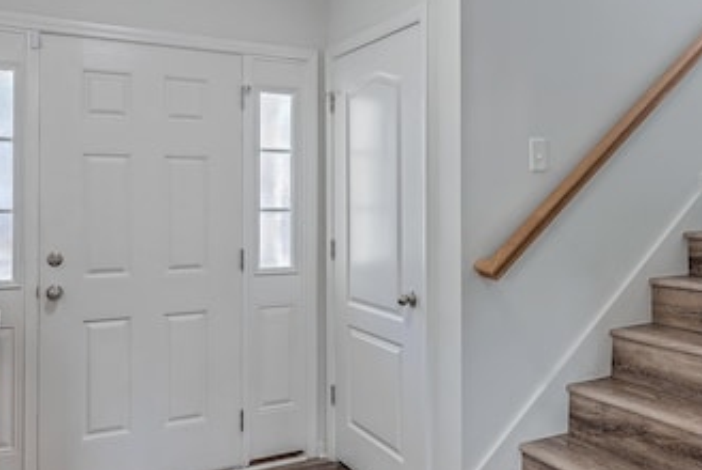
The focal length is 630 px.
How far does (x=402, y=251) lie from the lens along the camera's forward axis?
262 centimetres

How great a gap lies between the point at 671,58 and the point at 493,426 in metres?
1.77

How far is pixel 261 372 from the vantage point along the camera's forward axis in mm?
3107

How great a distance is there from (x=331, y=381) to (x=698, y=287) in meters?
1.69

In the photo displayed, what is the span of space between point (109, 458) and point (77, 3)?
1.99 m

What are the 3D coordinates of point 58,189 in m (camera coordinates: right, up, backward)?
(-1.25, 0.20, -2.60)

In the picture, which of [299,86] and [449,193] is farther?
[299,86]

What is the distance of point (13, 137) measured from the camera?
2.52 meters

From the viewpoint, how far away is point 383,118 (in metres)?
2.71

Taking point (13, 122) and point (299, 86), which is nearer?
point (13, 122)

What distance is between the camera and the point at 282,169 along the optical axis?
3.12 metres

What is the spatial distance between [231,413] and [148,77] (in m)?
1.62

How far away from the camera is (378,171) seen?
2.76 meters

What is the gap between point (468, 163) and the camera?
7.49 ft

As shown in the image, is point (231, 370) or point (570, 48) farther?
point (231, 370)

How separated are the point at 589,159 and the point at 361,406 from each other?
4.88ft

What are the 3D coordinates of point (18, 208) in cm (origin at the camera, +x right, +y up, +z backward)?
(-139, 11, -254)

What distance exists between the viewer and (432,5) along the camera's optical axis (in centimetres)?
238

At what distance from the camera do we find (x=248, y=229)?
3.02 meters

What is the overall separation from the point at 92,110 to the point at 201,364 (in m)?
1.26

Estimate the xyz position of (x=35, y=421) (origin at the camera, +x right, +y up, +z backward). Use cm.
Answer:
(-132, -78, -260)
